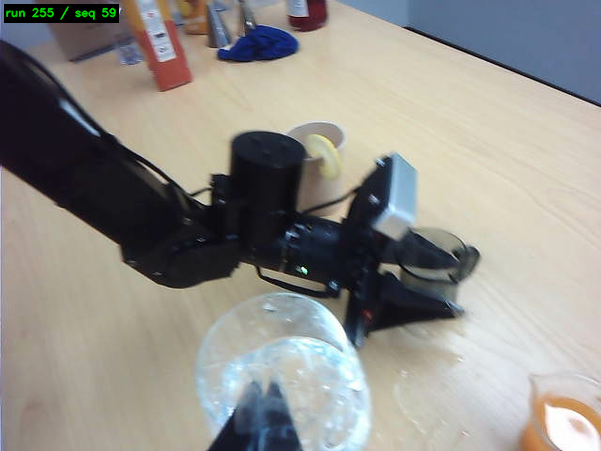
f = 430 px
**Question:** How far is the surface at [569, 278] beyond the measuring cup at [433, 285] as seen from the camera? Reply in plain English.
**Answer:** 5.8 cm behind.

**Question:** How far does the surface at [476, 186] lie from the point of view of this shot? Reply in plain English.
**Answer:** The surface at [476, 186] sits about 51.9 cm away.

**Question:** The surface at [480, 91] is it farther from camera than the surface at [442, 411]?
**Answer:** yep

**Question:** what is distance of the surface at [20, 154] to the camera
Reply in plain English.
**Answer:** That's 24.5 cm.

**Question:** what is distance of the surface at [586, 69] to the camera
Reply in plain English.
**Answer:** Close to 161.6 cm.

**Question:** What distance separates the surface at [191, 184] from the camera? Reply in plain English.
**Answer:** Close to 60.1 cm.

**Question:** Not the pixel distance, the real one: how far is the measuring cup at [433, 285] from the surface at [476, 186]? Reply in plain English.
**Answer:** 21.6 cm or so.

